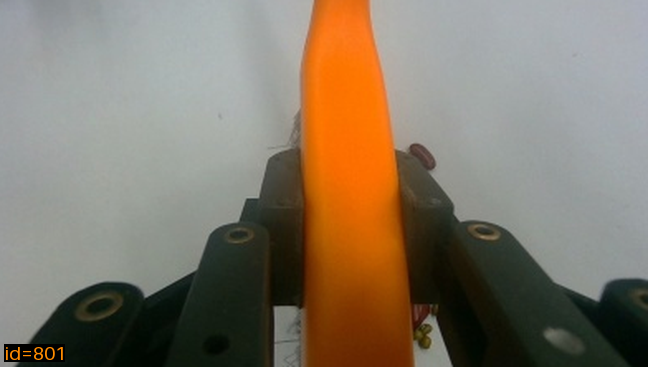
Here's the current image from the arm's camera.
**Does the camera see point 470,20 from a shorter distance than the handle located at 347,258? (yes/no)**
no

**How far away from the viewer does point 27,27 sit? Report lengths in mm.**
234mm.

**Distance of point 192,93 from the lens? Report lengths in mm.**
207mm.

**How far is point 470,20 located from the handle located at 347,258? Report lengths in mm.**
Estimated: 204mm.

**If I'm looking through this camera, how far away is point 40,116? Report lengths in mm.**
About 205mm.

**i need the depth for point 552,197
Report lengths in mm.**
Estimated at 173mm.

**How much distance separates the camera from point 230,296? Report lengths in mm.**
Its depth is about 54mm.

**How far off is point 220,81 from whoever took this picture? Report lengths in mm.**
Around 209mm.

